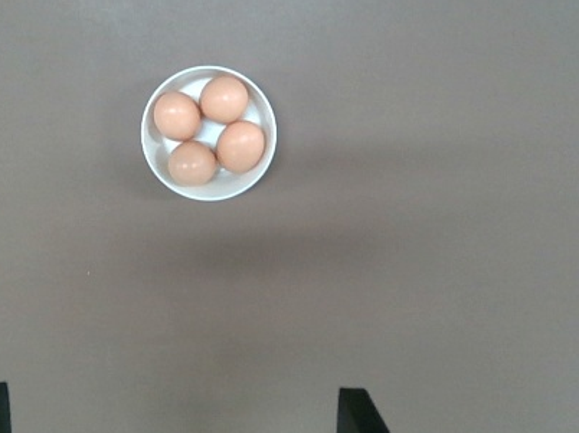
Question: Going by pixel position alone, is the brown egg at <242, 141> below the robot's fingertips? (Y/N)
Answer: N.

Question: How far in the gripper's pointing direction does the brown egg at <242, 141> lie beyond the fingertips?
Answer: Estimated 33.0 centimetres.

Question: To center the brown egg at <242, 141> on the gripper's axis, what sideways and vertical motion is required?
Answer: Move 3.8 centimetres to the right and 6.8 centimetres up.

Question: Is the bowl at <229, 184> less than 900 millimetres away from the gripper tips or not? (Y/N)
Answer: Y

